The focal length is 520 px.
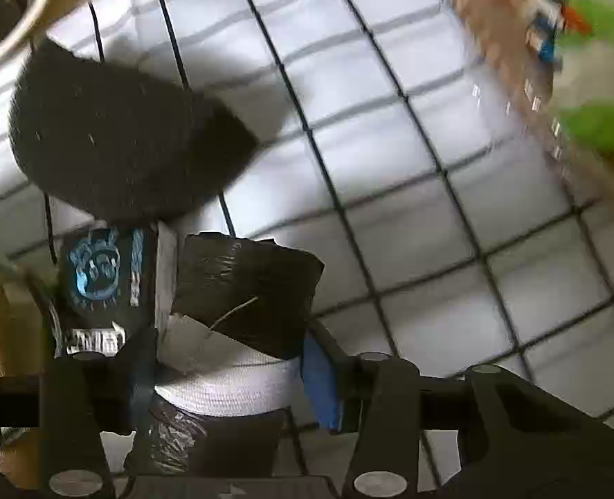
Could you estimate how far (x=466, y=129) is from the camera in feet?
0.715

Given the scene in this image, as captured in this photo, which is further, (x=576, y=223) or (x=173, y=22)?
(x=173, y=22)

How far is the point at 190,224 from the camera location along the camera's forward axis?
8.91 inches

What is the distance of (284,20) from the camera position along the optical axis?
0.251 metres

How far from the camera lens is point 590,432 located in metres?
0.069

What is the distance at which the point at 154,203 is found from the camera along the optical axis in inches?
8.17

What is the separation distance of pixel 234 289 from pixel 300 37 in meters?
0.166

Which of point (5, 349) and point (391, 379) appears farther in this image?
point (5, 349)

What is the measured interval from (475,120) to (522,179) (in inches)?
1.34

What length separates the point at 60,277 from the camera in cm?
20.6

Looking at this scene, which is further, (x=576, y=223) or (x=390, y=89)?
(x=390, y=89)

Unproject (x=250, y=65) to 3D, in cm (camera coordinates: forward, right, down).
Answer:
(24.6, -2.7, -9.1)

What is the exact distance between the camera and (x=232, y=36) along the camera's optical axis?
25.4 cm

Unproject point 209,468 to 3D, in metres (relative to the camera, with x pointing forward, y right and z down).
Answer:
(0.120, -0.023, 0.055)

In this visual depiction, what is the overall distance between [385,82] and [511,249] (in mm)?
95

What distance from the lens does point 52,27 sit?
28.9 cm

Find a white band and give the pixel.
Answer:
(230, 387)

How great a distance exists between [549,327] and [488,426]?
133 mm
